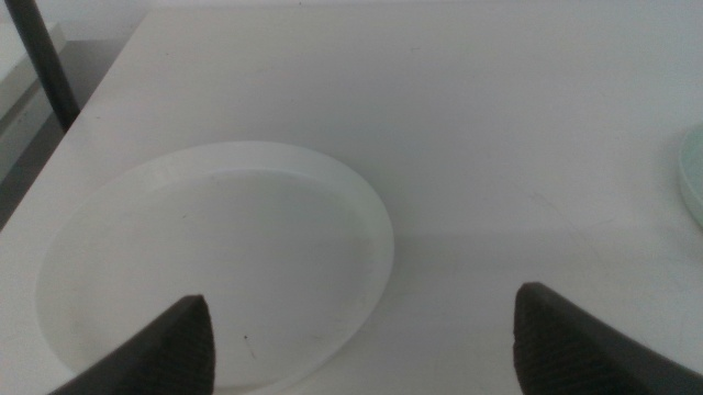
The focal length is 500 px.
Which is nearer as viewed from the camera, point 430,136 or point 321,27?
point 430,136

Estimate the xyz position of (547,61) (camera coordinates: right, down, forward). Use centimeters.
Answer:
(18.0, -13.1, 47.2)

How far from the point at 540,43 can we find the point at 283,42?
0.26 meters

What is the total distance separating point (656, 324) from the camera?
24.7 centimetres

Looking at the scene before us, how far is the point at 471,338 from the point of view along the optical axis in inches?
9.61

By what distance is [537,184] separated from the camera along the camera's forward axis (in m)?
0.33

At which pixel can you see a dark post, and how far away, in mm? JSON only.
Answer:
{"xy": [45, 60], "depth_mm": 374}

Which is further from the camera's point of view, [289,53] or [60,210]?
[289,53]

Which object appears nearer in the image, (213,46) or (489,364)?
(489,364)

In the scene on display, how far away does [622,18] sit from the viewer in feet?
1.80

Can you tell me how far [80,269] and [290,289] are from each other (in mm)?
119

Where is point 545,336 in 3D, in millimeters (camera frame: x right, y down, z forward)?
(38, 28, 101)

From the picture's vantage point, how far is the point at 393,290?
268mm

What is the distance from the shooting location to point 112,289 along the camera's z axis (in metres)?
0.27

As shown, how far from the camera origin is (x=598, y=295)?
26.1 centimetres

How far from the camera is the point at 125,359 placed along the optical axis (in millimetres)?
86

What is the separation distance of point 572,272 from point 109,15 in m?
0.59

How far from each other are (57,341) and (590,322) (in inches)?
9.31

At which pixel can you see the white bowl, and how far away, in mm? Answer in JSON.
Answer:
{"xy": [220, 263], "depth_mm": 282}
